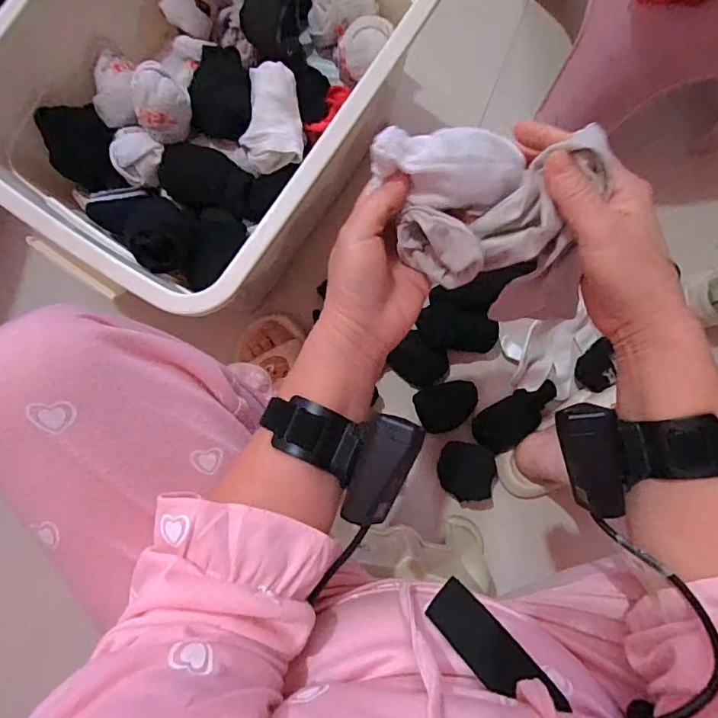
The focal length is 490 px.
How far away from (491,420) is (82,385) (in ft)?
1.84

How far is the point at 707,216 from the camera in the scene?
0.83m

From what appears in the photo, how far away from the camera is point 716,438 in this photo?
11.35 inches

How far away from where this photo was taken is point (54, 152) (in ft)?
1.82

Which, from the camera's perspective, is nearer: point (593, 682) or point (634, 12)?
point (593, 682)

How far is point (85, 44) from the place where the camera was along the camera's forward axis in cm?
55.2

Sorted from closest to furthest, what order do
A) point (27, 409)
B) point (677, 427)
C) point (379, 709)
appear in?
point (379, 709) → point (27, 409) → point (677, 427)

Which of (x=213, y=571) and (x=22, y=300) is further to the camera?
(x=22, y=300)

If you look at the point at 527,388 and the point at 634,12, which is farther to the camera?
the point at 527,388

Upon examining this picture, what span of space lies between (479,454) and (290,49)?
0.57 metres

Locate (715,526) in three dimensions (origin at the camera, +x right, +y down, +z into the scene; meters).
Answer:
(0.207, 0.097, 0.285)

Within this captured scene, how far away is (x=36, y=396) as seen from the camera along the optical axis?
0.26 m

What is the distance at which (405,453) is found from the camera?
300 mm

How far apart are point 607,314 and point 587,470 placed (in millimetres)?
102

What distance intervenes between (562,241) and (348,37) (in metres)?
0.39

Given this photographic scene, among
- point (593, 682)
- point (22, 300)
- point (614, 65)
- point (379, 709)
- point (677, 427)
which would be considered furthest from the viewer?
point (22, 300)

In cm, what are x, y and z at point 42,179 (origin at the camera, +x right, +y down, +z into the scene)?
(-35.9, -20.4, 55.6)

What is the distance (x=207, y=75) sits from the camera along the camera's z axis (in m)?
0.55

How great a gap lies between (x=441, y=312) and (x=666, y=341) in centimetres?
40.2

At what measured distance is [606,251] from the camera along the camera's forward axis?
29.4 centimetres

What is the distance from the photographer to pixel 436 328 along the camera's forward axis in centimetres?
69.3

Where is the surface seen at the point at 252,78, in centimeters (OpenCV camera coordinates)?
(-12.1, -31.9, 55.6)

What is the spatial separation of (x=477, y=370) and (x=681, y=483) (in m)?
0.42
